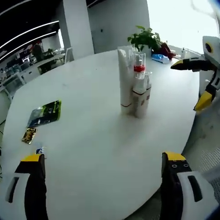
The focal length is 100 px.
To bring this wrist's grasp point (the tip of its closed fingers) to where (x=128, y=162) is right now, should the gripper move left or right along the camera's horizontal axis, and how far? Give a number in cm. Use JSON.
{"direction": "right", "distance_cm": 5.2}

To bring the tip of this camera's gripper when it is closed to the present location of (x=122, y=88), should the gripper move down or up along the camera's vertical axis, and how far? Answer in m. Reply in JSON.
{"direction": "up", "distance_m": 0.102}

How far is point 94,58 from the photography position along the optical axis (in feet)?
2.89

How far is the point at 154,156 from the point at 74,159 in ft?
0.60

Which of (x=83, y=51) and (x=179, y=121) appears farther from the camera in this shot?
(x=83, y=51)

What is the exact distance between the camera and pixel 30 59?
2795mm

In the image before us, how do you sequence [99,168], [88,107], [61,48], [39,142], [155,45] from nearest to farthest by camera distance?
[99,168] → [39,142] → [88,107] → [155,45] → [61,48]

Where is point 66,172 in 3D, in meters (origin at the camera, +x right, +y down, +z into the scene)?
(-0.095, 0.142, 0.168)

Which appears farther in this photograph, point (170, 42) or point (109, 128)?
point (170, 42)

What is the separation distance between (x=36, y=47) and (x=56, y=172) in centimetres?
434.0

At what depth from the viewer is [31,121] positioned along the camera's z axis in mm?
291

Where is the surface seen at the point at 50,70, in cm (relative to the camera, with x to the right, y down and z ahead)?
(-62.6, -41.9, 82.9)

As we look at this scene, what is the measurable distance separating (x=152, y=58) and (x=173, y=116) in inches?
28.18

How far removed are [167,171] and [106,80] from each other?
0.45 m

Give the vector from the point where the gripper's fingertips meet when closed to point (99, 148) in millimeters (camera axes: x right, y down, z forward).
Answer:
(-12, 40, 90)

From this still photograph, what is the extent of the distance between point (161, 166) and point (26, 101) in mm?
677

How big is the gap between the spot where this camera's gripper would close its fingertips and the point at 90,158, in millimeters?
98

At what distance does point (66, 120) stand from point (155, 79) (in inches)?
17.52

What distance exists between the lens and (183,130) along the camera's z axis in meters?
0.22

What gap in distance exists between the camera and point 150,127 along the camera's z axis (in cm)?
24.5

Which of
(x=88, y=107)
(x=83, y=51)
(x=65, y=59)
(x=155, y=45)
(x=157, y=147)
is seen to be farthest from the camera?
(x=83, y=51)

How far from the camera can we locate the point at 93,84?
0.45m

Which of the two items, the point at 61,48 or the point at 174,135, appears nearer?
the point at 174,135

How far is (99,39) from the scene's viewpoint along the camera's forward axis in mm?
2710

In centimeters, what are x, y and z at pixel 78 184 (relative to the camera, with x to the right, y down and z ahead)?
(-6.3, 15.5, 15.0)

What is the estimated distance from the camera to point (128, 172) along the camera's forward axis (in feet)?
0.55

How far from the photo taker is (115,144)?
21.9cm
